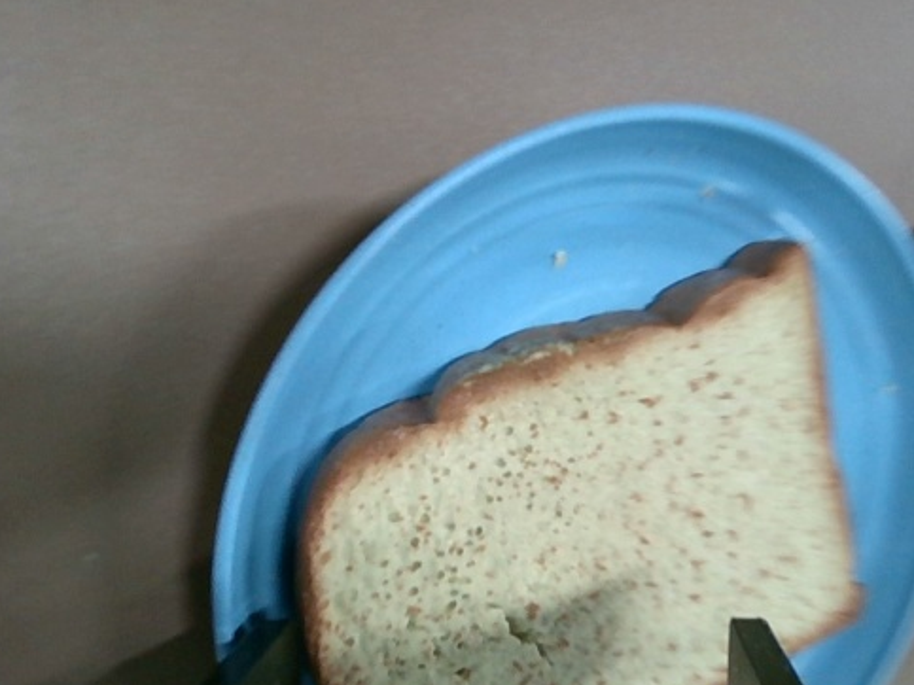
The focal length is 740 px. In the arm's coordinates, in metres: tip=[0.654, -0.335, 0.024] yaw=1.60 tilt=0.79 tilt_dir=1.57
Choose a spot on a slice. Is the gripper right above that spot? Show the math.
Slice: at (540, 538)
Going straight down, the gripper lands at: (504, 628)
Error right in the image ~ 0.009 m
Error up in the image ~ 0.020 m
Image right, in the arm's axes = (cos(yaw), sin(yaw)) = (cos(1.60), sin(1.60)) = (-0.029, 1.000)
Image up, in the arm's axes = (-sin(yaw), cos(yaw)) = (-1.000, -0.029)
Move = error right * image right + error up * image up = 0.009 * (-0.029, 1.000) + 0.020 * (-1.000, -0.029) = (-0.020, 0.008) m
Goal = tip + move = (0.654, -0.335) + (-0.020, 0.008) = (0.634, -0.327) m
Distance to move = sqrt((-0.020)**2 + 0.008**2) = 0.022 m
Lined up (within 0.02 m)? 0.022 >= 0.02, so no
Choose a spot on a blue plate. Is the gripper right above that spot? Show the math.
Blue plate: at (568, 224)
Going straight down, the gripper lands at: (504, 628)
Error right in the image ~ 0.034 m
Error up in the image ~ 0.092 m
Image right, in the arm's axes = (cos(yaw), sin(yaw)) = (cos(1.60), sin(1.60)) = (-0.029, 1.000)
Image up, in the arm's axes = (-sin(yaw), cos(yaw)) = (-1.000, -0.029)
Move = error right * image right + error up * image up = 0.034 * (-0.029, 1.000) + 0.092 * (-1.000, -0.029) = (-0.093, 0.031) m
Goal = tip + move = (0.654, -0.335) + (-0.093, 0.031) = (0.561, -0.304) m
Distance to move = sqrt((-0.093)**2 + 0.031**2) = 0.098 m
Lined up (within 0.02 m)? 0.098 >= 0.02, so no
